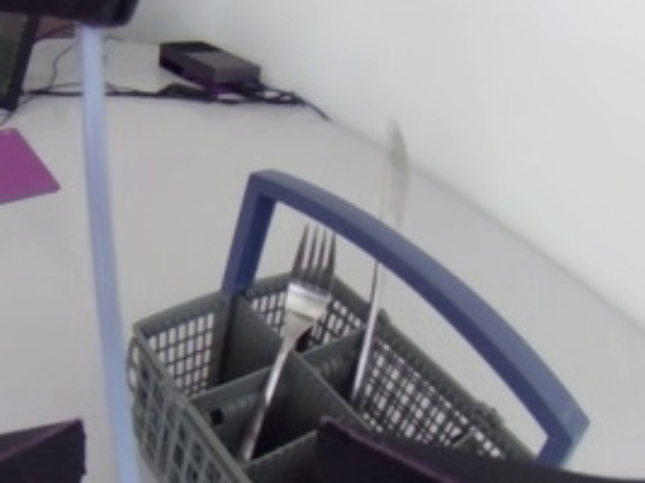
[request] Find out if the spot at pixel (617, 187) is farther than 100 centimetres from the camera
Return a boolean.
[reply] False
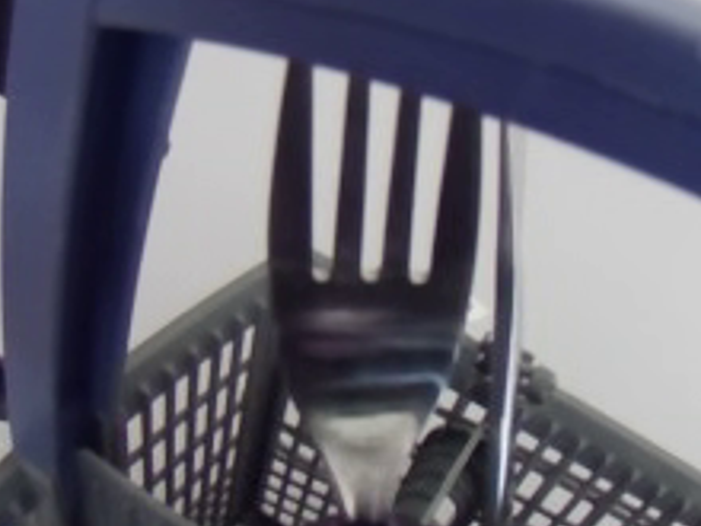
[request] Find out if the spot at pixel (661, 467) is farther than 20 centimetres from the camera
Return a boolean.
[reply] False
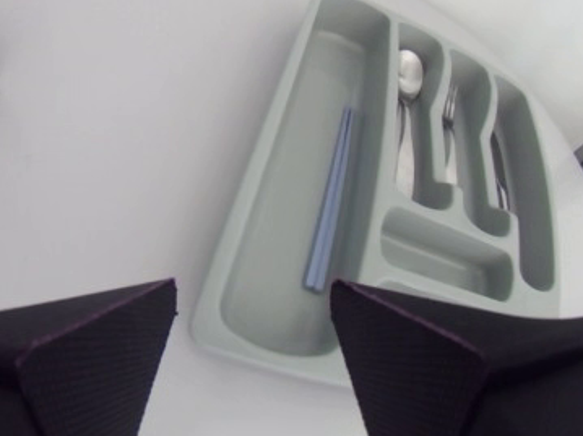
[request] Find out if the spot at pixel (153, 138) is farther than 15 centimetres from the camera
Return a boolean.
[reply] True
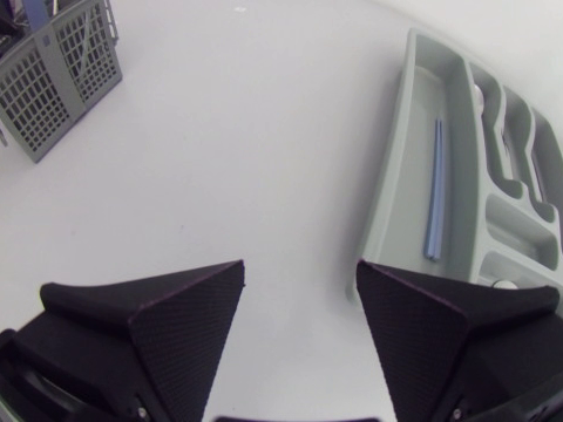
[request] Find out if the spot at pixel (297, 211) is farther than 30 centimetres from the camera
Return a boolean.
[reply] False
